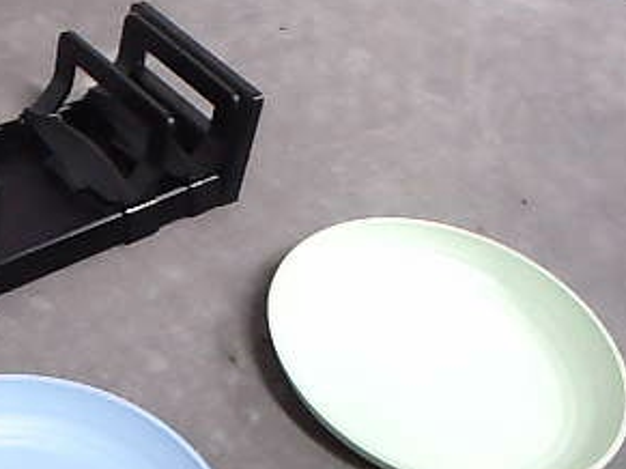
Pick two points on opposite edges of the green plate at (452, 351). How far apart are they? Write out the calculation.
Actual size ≈ 20.0 cm
Edges: (274, 273), (621, 446)
Apparent size = √((621 - 274)² + (446 - 273)²) = 388 px
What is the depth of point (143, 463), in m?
0.455
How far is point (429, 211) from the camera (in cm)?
64.7
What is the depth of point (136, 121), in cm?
58.5
